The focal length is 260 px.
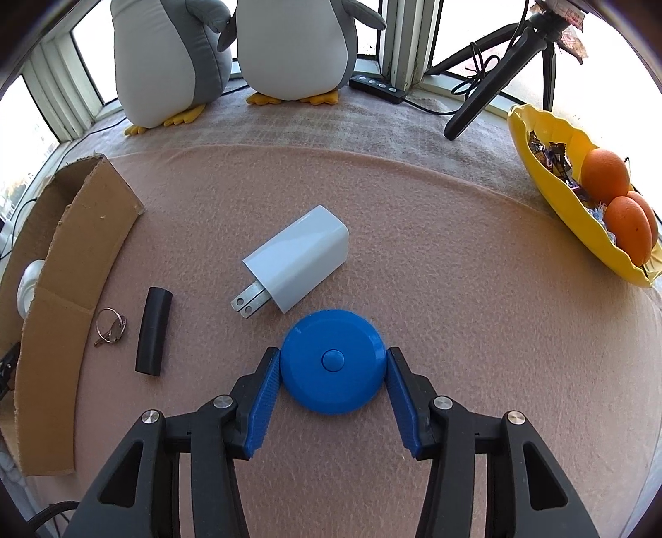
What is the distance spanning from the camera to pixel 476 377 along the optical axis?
118 mm

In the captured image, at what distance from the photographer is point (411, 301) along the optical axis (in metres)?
0.136

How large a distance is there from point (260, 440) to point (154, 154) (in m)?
0.292

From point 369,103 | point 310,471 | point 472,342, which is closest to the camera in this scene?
point 310,471

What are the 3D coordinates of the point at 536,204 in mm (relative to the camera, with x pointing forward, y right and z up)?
(166, 182, 75)

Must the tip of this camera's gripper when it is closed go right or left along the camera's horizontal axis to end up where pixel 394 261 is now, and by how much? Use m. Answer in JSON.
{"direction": "right", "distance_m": 0.035}

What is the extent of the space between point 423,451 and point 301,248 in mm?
92

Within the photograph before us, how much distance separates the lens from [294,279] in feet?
0.361

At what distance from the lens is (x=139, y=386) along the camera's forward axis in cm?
11.8

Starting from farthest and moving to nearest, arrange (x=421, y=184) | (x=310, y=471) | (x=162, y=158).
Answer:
1. (x=162, y=158)
2. (x=421, y=184)
3. (x=310, y=471)

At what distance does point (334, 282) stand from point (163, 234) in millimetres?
134

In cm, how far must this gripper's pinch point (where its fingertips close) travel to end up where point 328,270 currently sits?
4.6

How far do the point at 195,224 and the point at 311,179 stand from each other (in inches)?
3.49

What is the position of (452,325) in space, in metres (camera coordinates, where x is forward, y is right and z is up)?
(0.130, 0.066, -0.021)

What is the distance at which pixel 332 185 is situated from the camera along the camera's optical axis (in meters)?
0.168

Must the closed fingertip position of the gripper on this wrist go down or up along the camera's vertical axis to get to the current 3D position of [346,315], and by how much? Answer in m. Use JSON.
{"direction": "up", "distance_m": 0.024}

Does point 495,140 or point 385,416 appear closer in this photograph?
point 385,416

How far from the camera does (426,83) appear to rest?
223 mm

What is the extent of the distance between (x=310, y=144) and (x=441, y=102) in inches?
7.06

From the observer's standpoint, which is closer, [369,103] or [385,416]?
[385,416]

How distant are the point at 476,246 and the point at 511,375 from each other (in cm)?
8.5

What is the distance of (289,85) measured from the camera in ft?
0.639

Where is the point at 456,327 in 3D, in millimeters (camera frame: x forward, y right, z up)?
(129, 69, -22)

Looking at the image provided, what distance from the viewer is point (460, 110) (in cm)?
17.3

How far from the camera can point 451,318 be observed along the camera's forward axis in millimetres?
131

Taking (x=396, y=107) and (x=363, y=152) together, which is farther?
(x=396, y=107)

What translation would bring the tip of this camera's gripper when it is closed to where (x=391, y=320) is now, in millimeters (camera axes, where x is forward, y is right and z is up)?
(3, 30, 20)
